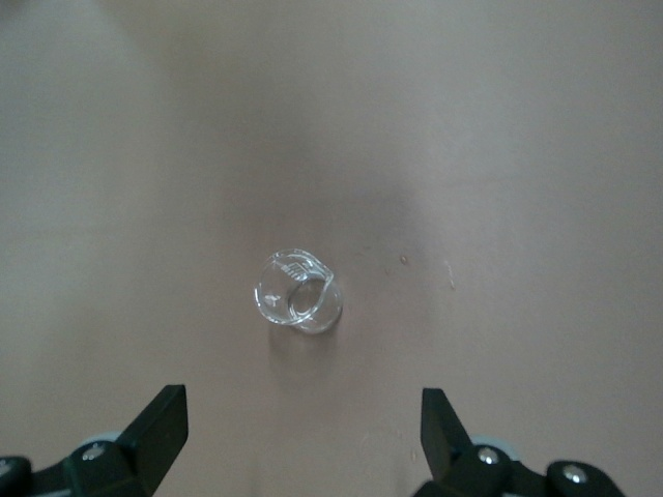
Along where the gripper points, the separation between its tips and the cup near (297, 294) is 15 cm.
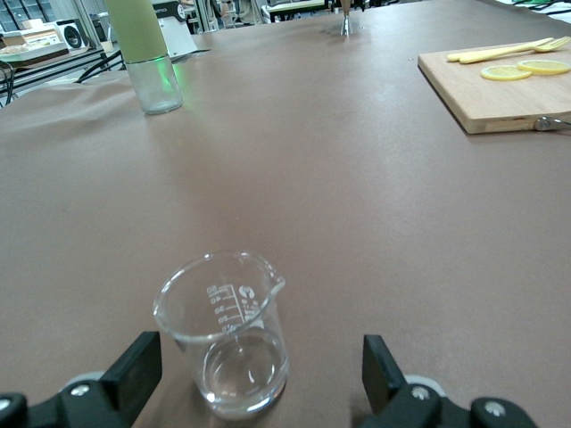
Along where the gripper points, the separation between its tips and the wooden cutting board near (486, 106) is 22 cm.
